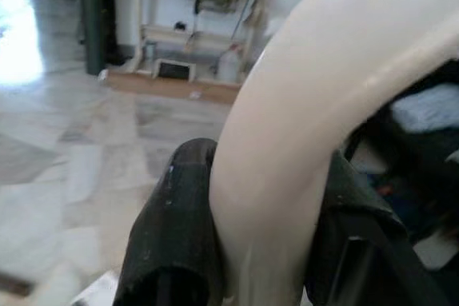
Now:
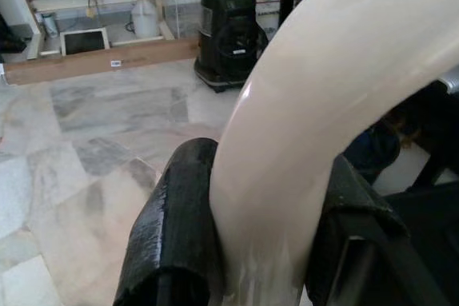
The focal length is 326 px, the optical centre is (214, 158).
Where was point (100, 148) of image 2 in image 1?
[164, 157]
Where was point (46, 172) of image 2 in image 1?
[117, 163]
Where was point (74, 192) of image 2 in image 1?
[135, 185]
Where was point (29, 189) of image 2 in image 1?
[100, 172]
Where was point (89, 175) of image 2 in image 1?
[150, 176]
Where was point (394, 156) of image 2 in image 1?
[428, 235]
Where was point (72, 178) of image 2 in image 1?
[136, 174]
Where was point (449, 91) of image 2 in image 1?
out of view
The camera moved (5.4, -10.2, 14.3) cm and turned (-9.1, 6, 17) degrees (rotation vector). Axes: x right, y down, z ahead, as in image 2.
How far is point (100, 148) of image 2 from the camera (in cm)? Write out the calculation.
In image 1: (164, 157)
Lens distortion: small
With the camera's turn undone = (164, 157) rotated by (9.1, -6, -17) degrees = (122, 125)
Shift in y = 125 − 148 = -23 px
Pixels from centre = 125 − 158 = -33 px
Depth = (focal length × move down − pixels from centre × move ahead) ÷ shift = (326 × (-10.2) − (-33) × 14.3) ÷ (-23) = (-3325.2 − (-471.9)) ÷ (-23) = -2853.3 ÷ (-23) = 124.1 cm
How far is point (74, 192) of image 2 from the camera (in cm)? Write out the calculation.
In image 1: (135, 185)
Lens distortion: small
With the camera's turn undone = (135, 185) rotated by (9.1, -6, -17) degrees = (103, 161)
Shift in y = 161 − 192 = -31 px
Pixels from centre = 161 − 158 = 3 px
Depth = (focal length × move down − pixels from centre × move ahead) ÷ shift = (326 × (-10.2) − 3 × 14.3) ÷ (-31) = (-3325.2 − 42.9) ÷ (-31) = -3368.1 ÷ (-31) = 108.6 cm
